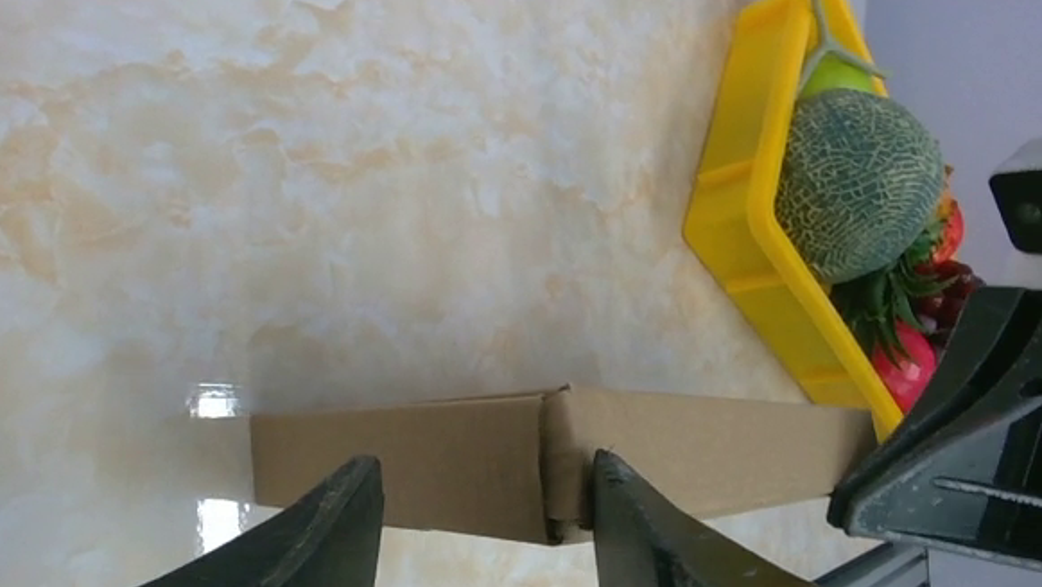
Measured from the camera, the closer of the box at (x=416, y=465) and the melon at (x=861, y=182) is the box.
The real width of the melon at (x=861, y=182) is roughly 91 millimetres.
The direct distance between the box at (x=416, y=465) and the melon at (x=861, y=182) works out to 345 millimetres.
